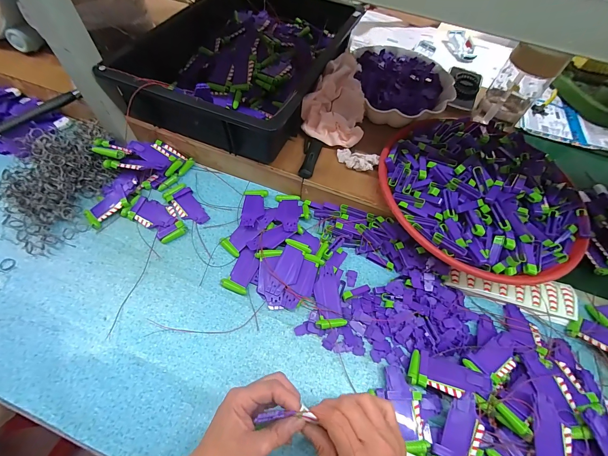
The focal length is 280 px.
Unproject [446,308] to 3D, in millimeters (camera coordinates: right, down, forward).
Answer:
(210, 119, 412)

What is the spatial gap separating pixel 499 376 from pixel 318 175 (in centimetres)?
37.4

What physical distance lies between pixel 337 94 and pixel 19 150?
1.754 feet

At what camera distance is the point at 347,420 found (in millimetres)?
262

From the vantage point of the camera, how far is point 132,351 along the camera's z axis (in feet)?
1.22

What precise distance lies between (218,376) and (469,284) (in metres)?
0.39

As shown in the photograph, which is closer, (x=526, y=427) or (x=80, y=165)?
(x=526, y=427)

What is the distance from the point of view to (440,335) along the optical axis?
15.60 inches

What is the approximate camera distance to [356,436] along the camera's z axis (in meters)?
0.25

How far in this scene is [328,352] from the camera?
0.39 metres

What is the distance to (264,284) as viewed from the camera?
0.41m

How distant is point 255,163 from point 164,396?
0.36m

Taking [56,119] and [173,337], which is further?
[56,119]

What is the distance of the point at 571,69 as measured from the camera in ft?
2.49

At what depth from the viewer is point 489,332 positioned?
40.0 cm

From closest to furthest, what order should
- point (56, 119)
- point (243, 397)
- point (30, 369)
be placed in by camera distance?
point (243, 397) < point (30, 369) < point (56, 119)

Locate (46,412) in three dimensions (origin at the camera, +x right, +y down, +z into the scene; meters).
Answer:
(-0.307, 0.220, 0.334)

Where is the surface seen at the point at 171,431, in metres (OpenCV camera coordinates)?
(-0.158, 0.242, 0.334)

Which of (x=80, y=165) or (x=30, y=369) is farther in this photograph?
(x=80, y=165)

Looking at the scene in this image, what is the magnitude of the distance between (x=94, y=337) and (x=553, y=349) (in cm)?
63.7

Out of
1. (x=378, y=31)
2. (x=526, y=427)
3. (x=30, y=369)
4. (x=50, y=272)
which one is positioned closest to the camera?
(x=526, y=427)

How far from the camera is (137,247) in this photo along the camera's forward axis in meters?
0.44

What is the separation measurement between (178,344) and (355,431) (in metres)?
0.25
